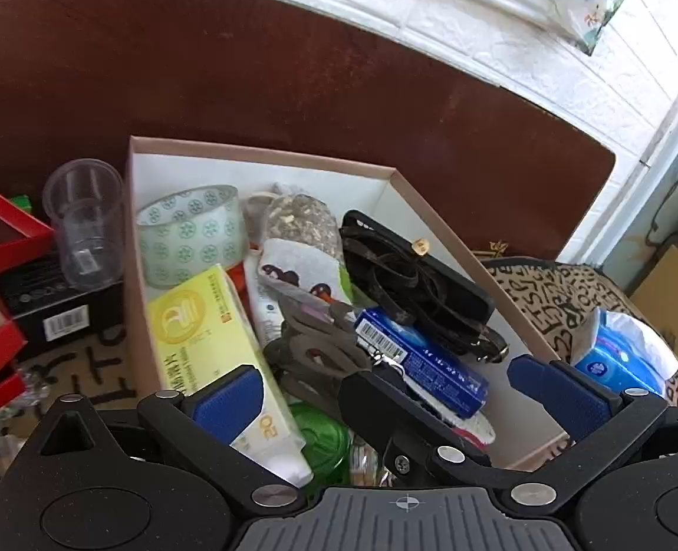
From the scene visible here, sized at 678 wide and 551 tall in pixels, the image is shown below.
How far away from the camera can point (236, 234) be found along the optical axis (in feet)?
1.026

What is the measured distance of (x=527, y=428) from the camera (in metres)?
0.290

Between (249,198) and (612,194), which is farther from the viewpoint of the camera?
(612,194)

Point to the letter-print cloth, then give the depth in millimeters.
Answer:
(558, 293), 625 millimeters

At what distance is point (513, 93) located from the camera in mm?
444

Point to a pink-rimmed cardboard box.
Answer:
(269,154)

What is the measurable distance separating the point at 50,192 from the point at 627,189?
3.282 ft

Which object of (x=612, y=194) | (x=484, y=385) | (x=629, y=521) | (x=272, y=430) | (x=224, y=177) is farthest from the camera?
(x=612, y=194)

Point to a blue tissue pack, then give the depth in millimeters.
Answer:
(622, 358), 449 millimeters

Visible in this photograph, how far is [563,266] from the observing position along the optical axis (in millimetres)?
728

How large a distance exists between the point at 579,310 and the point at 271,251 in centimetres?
53.1

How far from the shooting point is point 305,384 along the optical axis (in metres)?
0.233

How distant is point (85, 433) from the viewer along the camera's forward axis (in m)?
0.079

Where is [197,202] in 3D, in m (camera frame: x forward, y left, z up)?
(0.318, 0.108, 0.054)

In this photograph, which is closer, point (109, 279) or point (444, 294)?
point (109, 279)

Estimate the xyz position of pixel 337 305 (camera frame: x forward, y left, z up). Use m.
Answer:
(0.304, 0.001, -0.021)

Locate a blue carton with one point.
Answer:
[422, 363]

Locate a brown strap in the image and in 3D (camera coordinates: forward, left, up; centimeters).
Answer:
(416,275), at (32.7, -5.8, 0.0)

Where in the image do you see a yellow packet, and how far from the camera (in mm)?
[210,334], 233 mm

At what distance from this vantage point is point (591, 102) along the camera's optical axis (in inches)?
22.17

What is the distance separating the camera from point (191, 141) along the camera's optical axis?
0.338m

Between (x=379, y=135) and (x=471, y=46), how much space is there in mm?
149

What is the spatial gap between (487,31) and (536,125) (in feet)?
0.482
